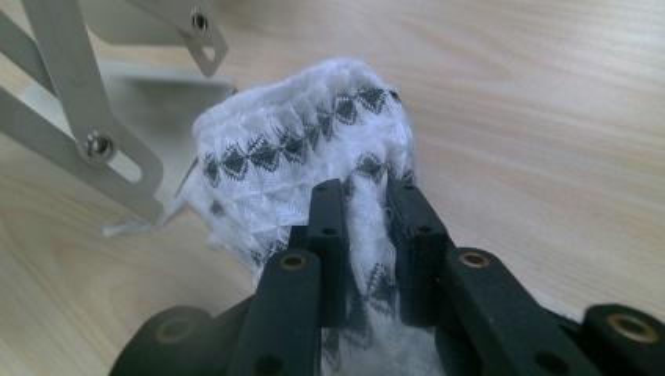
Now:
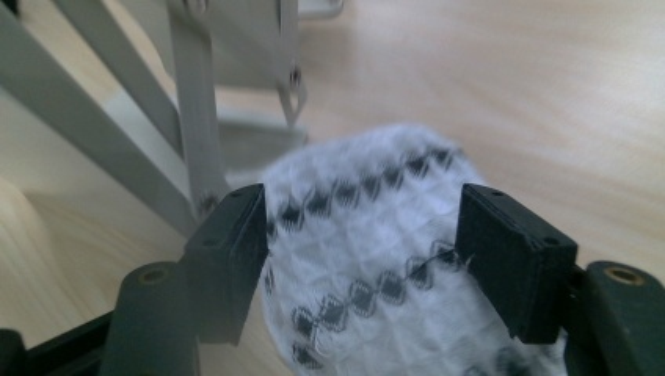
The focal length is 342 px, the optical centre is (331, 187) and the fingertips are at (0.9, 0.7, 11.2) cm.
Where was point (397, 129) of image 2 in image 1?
[331, 68]
